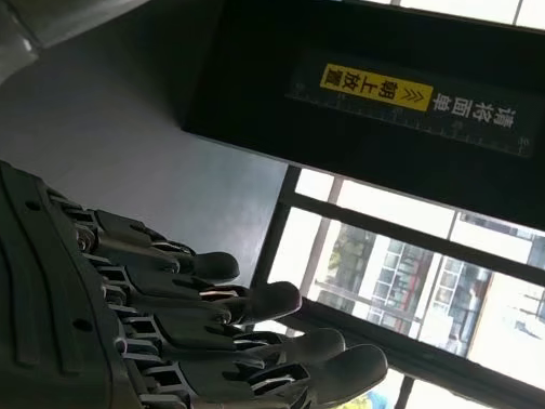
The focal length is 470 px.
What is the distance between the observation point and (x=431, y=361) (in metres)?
2.60

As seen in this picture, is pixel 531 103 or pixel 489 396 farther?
pixel 489 396

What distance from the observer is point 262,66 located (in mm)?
441

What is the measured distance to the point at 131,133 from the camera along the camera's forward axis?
0.40 meters

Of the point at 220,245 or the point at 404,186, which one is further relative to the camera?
the point at 220,245

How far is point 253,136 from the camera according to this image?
0.44 m

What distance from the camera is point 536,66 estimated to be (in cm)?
36.1

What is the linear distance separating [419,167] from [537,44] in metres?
0.13

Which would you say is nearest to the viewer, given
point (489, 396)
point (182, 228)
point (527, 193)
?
point (527, 193)

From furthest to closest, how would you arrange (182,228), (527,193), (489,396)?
(489,396) → (182,228) → (527,193)

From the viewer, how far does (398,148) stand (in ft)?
1.29

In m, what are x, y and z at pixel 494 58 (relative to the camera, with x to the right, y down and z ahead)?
(0.183, -0.120, 0.373)

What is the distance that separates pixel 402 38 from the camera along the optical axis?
400 mm

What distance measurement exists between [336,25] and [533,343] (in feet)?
8.80

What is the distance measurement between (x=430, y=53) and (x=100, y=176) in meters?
0.30

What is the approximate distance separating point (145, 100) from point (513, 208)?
315mm

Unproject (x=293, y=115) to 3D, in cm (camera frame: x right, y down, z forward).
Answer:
(2.0, -8.2, 42.7)

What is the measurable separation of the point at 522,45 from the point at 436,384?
2.52m

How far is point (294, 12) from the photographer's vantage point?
436 millimetres

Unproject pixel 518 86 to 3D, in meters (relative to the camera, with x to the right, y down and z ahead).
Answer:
(0.197, -0.095, 0.364)

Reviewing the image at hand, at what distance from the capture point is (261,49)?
0.44 metres

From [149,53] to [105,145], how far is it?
0.09 metres

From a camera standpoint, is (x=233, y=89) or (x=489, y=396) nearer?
(x=233, y=89)
